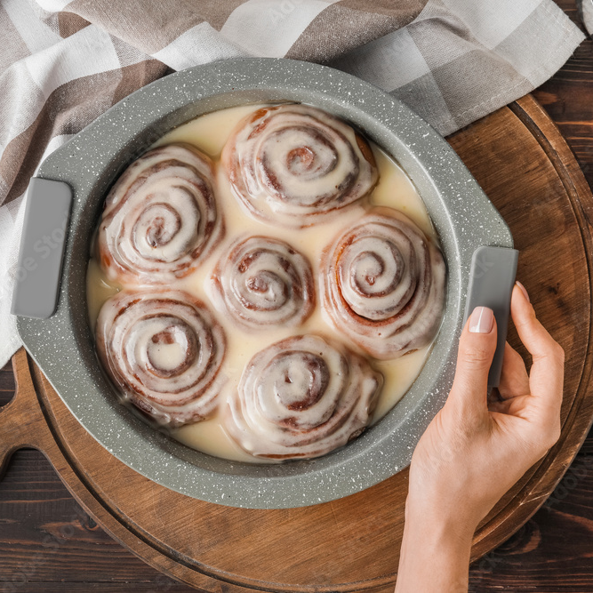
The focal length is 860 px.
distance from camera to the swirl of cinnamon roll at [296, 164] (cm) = 51.0
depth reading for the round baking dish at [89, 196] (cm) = 50.8
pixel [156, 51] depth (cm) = 54.3
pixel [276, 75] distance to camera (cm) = 49.7
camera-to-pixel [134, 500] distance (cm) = 57.0
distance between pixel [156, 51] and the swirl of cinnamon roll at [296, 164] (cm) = 12.0
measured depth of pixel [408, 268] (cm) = 51.0
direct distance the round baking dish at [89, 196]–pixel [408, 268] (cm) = 19.4
